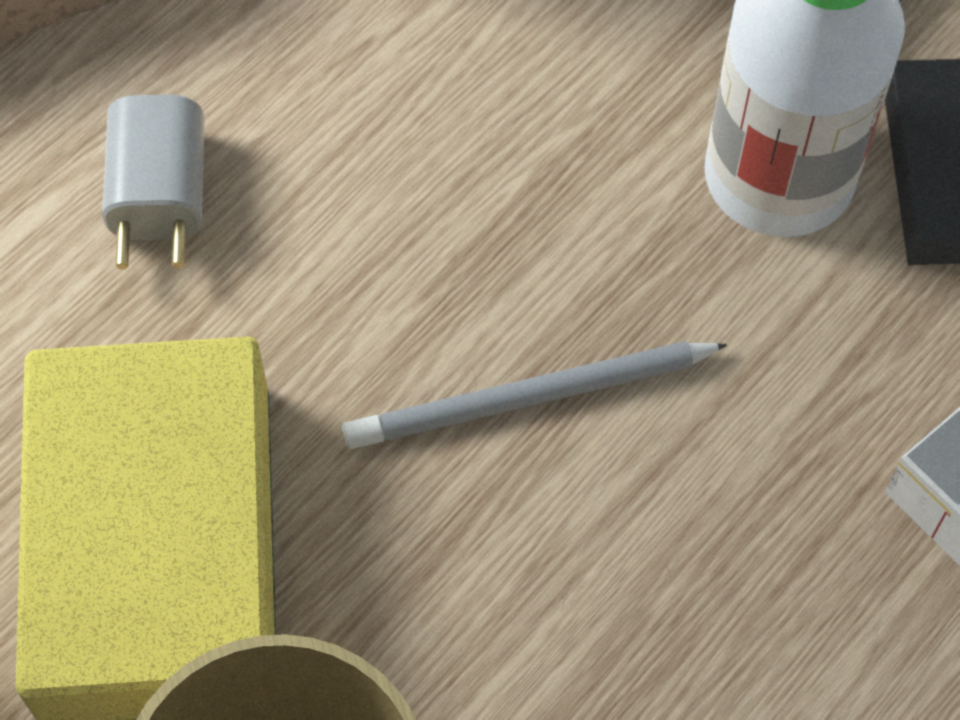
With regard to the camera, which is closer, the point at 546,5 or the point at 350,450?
the point at 350,450

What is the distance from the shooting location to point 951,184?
71.4cm

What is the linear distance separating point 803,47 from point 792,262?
105 millimetres

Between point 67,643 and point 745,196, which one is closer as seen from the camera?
point 67,643

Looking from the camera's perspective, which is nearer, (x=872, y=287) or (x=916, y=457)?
(x=916, y=457)

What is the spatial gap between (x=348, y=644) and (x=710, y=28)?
267 millimetres

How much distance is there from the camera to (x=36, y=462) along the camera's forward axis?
643 millimetres

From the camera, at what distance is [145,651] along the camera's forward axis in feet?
2.02

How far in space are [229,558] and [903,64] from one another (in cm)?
29.8

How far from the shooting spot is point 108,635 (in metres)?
0.62

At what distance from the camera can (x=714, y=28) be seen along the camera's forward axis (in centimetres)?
76.2

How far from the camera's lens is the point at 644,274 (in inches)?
28.24

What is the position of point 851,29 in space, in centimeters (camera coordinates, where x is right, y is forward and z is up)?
(11.3, 63.1, 10.0)

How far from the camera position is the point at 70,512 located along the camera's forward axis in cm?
63.6

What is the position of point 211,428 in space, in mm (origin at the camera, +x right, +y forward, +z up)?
(-84, 649, -21)

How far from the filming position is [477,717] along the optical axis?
0.65 meters

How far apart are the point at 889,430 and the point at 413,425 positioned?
158 millimetres
